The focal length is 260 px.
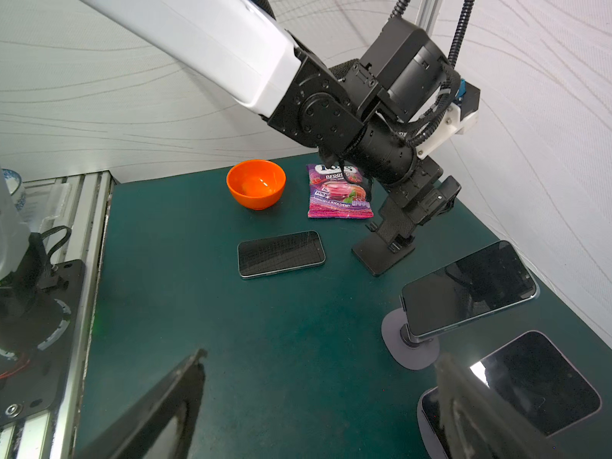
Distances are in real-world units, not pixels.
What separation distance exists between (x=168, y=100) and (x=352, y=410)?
0.588 metres

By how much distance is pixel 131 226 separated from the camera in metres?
0.487

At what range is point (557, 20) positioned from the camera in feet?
1.211

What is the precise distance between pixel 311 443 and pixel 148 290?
0.304m

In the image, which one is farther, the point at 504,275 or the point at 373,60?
the point at 504,275

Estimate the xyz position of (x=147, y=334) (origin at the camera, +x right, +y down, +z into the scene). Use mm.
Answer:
(-216, 135, 372)

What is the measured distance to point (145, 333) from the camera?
14.66 inches

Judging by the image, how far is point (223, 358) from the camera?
35.7 centimetres

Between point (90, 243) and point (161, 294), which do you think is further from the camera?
point (90, 243)

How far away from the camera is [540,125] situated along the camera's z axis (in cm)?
42.3

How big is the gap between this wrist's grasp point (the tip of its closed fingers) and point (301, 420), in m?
0.277

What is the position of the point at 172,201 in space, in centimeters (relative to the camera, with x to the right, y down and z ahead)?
(-26.6, -5.5, 53.3)

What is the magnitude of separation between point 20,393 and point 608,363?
789 mm

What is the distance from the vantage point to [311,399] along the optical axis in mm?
330

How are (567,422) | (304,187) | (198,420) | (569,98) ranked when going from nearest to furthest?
(567,422) < (198,420) < (569,98) < (304,187)

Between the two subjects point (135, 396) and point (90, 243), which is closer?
point (135, 396)

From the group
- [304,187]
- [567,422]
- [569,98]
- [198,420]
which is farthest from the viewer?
[304,187]

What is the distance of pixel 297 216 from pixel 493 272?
34.4cm

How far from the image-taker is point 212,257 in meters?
0.454

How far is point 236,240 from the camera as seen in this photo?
0.481 m

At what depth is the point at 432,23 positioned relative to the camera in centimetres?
56.8

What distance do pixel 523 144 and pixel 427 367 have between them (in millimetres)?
417

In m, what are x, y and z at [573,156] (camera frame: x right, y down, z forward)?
(0.435, -0.112, 0.390)

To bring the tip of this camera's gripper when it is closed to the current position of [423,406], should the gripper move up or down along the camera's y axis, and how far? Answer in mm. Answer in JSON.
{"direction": "down", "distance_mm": 136}

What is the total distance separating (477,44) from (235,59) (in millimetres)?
560

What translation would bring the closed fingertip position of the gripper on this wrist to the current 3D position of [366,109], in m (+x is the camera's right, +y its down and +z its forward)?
(0.052, -0.152, 0.137)

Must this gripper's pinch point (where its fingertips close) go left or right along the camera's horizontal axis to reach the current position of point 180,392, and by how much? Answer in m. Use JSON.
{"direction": "left", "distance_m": 0.043}
